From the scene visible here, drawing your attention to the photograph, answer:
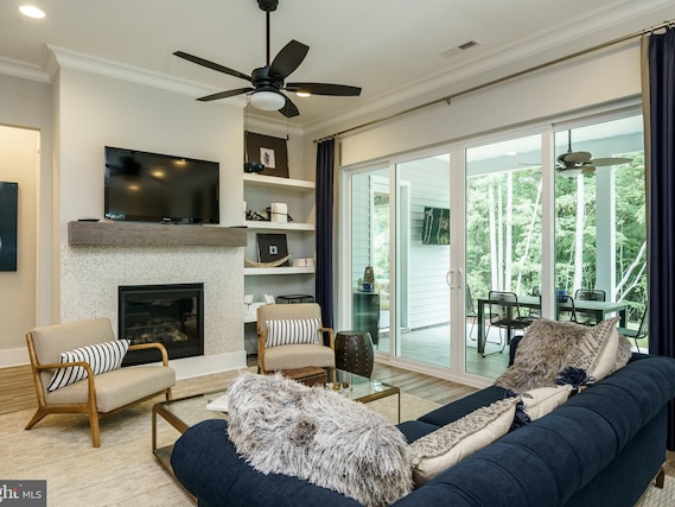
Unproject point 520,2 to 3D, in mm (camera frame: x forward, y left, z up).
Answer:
(3124, -1292, 1769)

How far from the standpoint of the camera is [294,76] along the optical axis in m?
4.50

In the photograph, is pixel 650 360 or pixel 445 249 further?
pixel 445 249

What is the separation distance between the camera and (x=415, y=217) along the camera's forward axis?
488 centimetres

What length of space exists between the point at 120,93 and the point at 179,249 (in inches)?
63.0

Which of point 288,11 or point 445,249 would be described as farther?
point 445,249

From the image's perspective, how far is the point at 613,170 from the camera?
342cm

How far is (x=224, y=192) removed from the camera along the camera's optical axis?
195 inches

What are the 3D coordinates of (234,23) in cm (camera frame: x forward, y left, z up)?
(346, 80, 178)

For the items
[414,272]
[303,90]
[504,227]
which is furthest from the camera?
[414,272]

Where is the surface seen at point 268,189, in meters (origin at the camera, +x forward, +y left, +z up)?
(5.95, 0.92, 0.85)

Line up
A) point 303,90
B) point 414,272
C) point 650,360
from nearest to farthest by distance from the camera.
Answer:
point 650,360 < point 303,90 < point 414,272

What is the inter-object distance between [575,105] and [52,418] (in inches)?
184

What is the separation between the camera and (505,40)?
369cm

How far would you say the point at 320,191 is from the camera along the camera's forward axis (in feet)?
19.0

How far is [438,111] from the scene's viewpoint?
14.6 feet

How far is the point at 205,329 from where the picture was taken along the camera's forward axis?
4.77m

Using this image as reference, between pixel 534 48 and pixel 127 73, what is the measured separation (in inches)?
146

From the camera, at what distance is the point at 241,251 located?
5052mm

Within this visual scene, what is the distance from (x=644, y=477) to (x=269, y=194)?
16.2 feet

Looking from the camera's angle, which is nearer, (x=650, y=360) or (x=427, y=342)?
(x=650, y=360)

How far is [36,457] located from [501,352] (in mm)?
3743

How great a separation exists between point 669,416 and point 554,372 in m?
1.08
